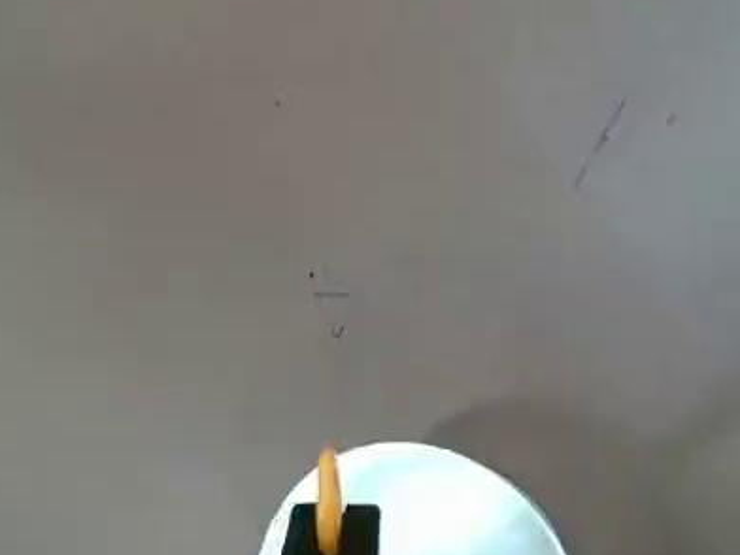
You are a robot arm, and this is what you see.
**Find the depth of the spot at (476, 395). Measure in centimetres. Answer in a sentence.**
In this image, the depth of the spot at (476, 395) is roughly 28.9 centimetres.

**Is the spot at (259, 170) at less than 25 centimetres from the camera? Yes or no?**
no

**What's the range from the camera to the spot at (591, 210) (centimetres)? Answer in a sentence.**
From the lens, the spot at (591, 210) is about 27.8 centimetres away.

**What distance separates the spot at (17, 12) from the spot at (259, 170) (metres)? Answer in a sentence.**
From the spot at (17, 12) to the spot at (259, 170) it is 0.193 metres.

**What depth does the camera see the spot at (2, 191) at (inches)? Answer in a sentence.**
From the viewpoint of this photo, the spot at (2, 191) is 15.9 inches away.

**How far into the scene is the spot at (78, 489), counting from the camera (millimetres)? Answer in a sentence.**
In this image, the depth of the spot at (78, 489) is roughly 363 millimetres.

